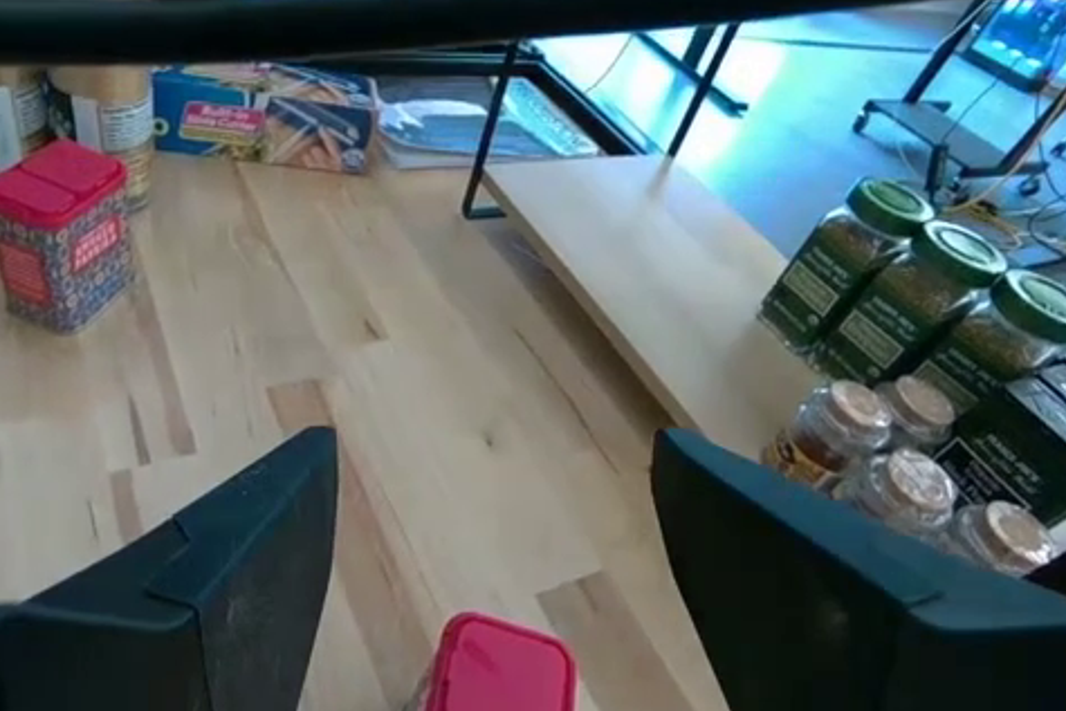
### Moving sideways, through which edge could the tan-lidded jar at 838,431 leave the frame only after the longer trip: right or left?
Left.

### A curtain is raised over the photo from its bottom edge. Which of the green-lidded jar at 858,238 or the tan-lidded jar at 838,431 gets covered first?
The tan-lidded jar.

